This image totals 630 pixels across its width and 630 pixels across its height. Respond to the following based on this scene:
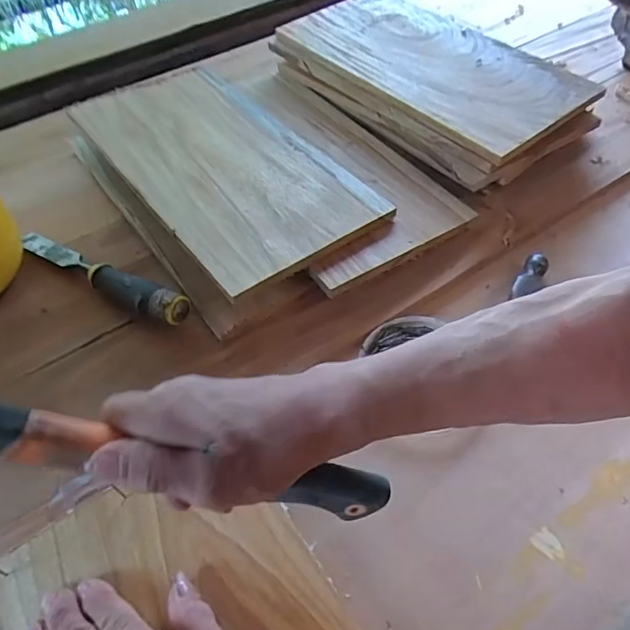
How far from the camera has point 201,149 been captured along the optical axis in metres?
0.609

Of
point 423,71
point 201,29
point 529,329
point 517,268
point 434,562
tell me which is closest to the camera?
point 529,329

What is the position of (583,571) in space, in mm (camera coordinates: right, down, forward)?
(205, 195, 380)

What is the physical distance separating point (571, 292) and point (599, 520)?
0.212 metres

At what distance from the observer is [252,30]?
0.900 m

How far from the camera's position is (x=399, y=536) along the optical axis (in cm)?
40.5

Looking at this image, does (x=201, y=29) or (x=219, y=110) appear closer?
(x=219, y=110)

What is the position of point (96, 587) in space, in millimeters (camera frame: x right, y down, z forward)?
(-159, 199, 363)

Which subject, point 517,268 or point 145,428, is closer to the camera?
point 145,428

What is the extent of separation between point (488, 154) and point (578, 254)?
15.1 centimetres

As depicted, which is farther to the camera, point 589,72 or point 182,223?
point 589,72

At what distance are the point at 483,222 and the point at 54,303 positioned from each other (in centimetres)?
48.3

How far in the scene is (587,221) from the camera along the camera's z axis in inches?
23.53

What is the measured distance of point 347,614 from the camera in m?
0.359

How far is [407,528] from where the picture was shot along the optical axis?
0.408m

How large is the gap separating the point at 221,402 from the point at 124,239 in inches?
15.39

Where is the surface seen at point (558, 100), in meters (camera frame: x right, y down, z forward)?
(0.303, -0.267, 0.622)

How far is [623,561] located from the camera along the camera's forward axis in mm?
385

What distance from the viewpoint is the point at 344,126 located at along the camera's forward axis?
0.682 meters

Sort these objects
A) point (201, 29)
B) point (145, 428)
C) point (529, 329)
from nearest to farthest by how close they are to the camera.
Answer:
point (145, 428) → point (529, 329) → point (201, 29)

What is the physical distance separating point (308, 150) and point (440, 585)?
47.9 cm

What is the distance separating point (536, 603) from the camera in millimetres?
368

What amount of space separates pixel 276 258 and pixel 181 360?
0.452ft
